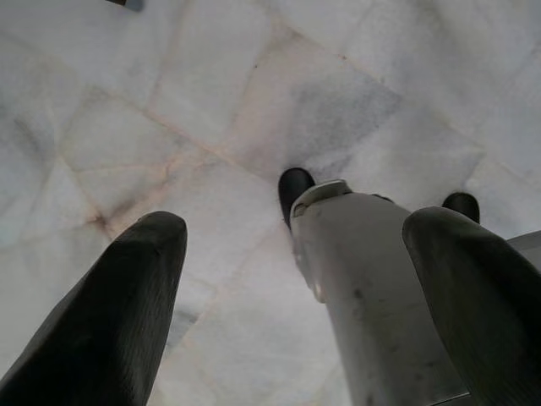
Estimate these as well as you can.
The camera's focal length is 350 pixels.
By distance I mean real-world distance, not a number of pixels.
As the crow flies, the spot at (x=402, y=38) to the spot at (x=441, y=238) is 61 centimeters.
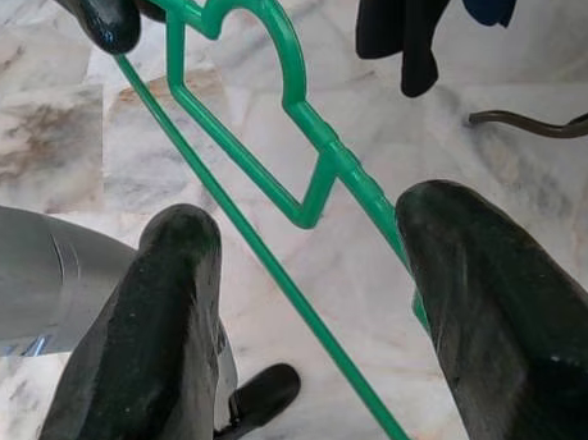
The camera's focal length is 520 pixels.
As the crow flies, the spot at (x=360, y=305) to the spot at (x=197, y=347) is 73 centimeters.
